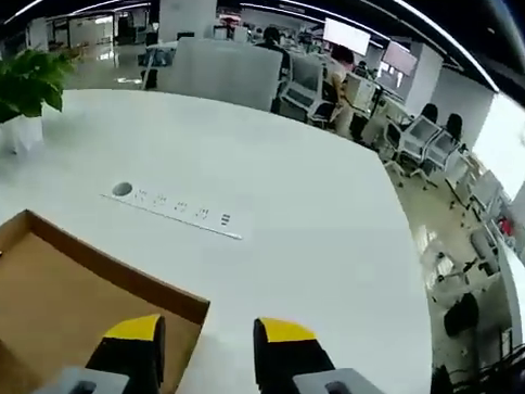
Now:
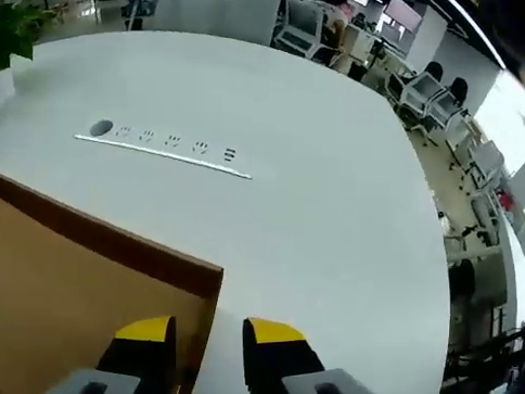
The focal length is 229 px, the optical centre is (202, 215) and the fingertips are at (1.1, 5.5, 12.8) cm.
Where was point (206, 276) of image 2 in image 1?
[196, 306]
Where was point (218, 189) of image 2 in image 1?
[216, 247]
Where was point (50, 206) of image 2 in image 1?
[83, 248]
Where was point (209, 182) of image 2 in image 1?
[209, 242]
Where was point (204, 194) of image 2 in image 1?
[203, 251]
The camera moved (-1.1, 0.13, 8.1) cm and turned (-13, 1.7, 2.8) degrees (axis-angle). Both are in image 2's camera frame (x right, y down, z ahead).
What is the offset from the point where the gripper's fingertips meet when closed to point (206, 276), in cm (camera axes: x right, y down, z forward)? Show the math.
Same point in image 1: (196, 306)
Lens distortion: too large to triangulate
Estimated depth ≈ 15.3 cm
Right of the camera = (x - centre x) × depth / focal length = (206 - 202) × 15.3 / 229 = 0.3 cm
Down from the camera = (y - centre y) × depth / focal length = (276 - 215) × 15.3 / 229 = 4.1 cm
Offset = (right, down, depth) - fingertips = (0.3, 4.1, 15.3) - (1.1, 5.5, 12.8) = (-0.8, -1.4, 2.5) cm
Between the fingers? no
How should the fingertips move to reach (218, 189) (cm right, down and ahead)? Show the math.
Same point in image 1: (216, 247)
Lens distortion: small
Without the rotation = (216, 247) rotated by (13, -1.7, -2.8) degrees = (209, 194)
Disparity in x = 209 - 218 = -9 px, too small to triangulate
Estimated depth ≈ 28.1 cm
Right of the camera = (x - centre x) × depth / focal length = (218 - 202) × 28.1 / 229 = 2.0 cm
Down from the camera = (y - centre y) × depth / focal length = (189 - 215) × 28.1 / 229 = -3.2 cm
Offset = (right, down, depth) - fingertips = (2.0, -3.2, 28.1) - (1.1, 5.5, 12.8) = (0.9, -8.7, 15.3) cm
Between the fingers? no
